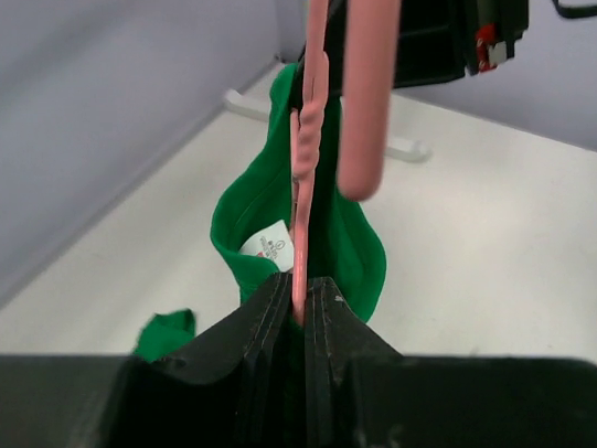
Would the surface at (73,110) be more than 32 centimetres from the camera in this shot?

yes

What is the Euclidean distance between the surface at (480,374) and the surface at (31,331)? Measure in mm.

619

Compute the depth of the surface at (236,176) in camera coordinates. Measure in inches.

27

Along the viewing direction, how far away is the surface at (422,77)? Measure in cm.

19

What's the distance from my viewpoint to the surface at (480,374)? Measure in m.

0.03

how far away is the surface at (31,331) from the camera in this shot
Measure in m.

0.53

